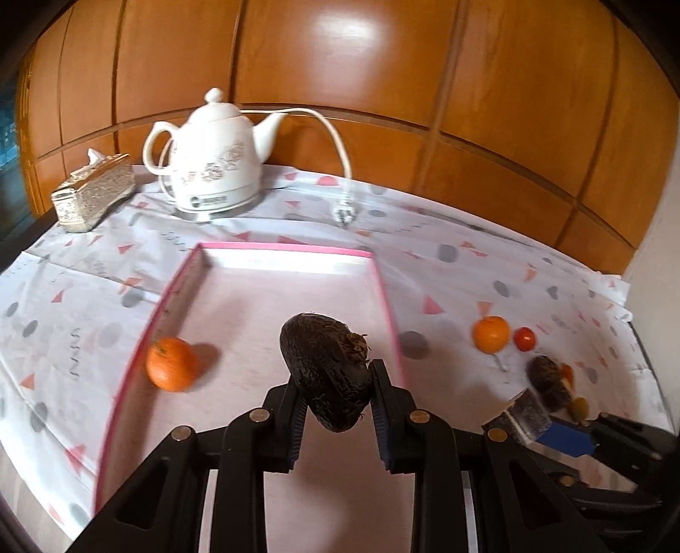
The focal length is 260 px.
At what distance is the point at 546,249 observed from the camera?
451 mm

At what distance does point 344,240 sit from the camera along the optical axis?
300mm

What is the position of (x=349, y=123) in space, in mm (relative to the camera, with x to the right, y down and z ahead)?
(22, -303, 388)

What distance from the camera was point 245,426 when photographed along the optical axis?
7.2 centimetres

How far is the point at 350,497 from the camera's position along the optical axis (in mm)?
124

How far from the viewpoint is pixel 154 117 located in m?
0.38

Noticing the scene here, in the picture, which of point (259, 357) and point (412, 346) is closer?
point (259, 357)

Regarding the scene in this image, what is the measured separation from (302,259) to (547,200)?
53.2 centimetres

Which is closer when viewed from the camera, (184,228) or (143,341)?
(143,341)

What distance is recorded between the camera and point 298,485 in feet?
0.41

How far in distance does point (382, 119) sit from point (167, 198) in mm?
411

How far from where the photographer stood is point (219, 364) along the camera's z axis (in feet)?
0.59

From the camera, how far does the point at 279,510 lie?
112 mm

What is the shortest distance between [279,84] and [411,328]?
45.5 centimetres

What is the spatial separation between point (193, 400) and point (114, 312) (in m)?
0.15

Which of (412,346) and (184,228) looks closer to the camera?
(412,346)

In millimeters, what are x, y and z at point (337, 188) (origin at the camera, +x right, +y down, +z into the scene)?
(0, -186, 424)
